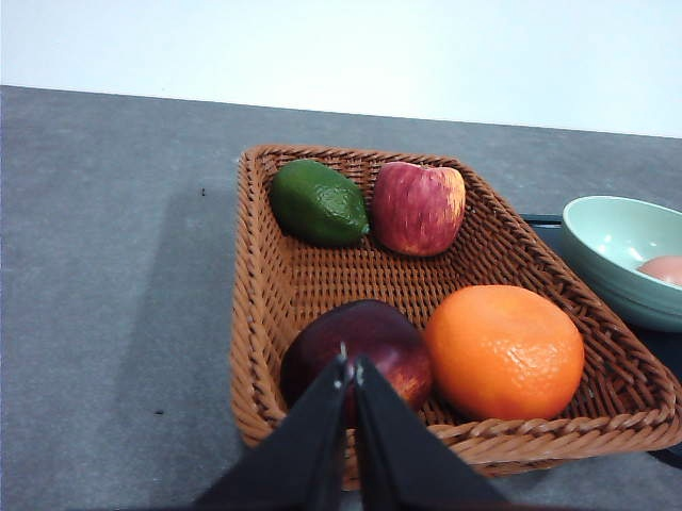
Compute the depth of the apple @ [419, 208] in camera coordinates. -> Roughly 0.339 meters.
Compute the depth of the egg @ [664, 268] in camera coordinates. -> Roughly 0.365 meters.
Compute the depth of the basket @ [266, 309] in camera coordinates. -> Roughly 0.237 meters.
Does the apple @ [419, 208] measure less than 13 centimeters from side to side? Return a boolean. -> true
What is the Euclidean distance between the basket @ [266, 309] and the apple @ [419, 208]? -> ~0.148 meters
